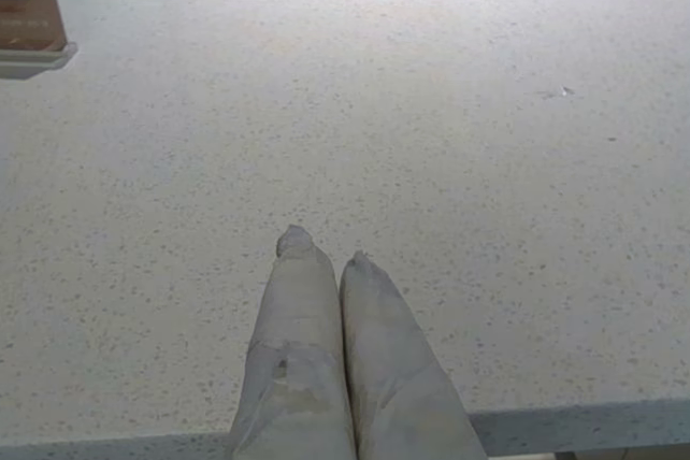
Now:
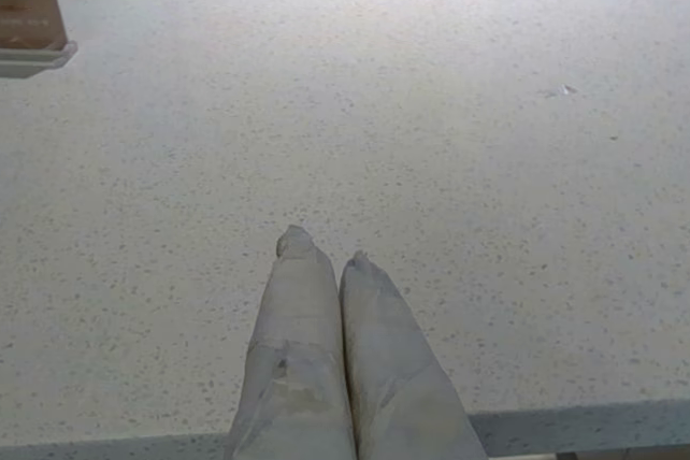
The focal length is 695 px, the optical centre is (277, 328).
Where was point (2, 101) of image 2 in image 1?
[2, 102]
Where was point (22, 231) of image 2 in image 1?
[21, 232]
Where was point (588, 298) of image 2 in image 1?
[586, 298]
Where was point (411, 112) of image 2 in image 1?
[409, 113]
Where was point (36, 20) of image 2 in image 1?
[35, 22]
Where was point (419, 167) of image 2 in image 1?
[418, 167]
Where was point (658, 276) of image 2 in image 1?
[656, 276]
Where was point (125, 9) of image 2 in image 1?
[124, 10]
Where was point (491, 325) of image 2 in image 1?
[490, 325]
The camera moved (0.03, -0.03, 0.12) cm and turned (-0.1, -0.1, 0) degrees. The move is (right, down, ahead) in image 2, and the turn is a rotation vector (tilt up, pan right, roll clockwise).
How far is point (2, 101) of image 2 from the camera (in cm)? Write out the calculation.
In image 1: (2, 102)
Lens distortion: small
Corrected for the turn = (2, 102) rotated by (0.1, 0.1, 0) degrees = (3, 101)
Parallax in x = 3 - 2 = 1 px, too small to triangulate
Estimated depth ≈ 55.7 cm
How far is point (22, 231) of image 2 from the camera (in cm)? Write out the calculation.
In image 1: (21, 232)
Lens distortion: small
Corrected for the turn = (21, 232) rotated by (0.1, 0.1, 0) degrees = (22, 231)
Parallax in x = 22 - 22 = 0 px, too small to triangulate
Estimated depth ≈ 43.1 cm
